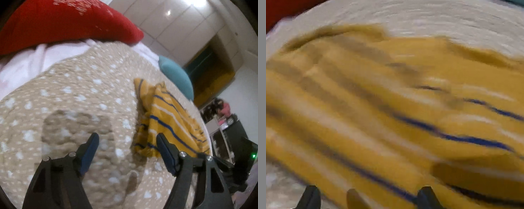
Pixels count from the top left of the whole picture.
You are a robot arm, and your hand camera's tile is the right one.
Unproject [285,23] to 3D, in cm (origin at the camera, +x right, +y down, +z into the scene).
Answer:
(-28.0, -22.4, 50.1)

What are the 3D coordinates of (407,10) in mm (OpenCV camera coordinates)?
(35, -222, 482)

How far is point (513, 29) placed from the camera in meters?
0.428

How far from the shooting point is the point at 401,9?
1.589ft

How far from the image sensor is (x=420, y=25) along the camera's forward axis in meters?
0.426

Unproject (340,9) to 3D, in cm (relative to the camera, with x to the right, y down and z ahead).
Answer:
(-13.0, -24.8, 51.4)

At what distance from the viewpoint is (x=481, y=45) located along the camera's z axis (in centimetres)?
37.0

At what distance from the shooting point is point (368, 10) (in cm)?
49.5

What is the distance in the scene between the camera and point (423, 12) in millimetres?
472

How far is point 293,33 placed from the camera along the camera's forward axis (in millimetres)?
452

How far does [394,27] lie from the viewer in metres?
0.423

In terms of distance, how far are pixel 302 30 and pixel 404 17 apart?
232mm

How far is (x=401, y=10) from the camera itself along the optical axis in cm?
48.2
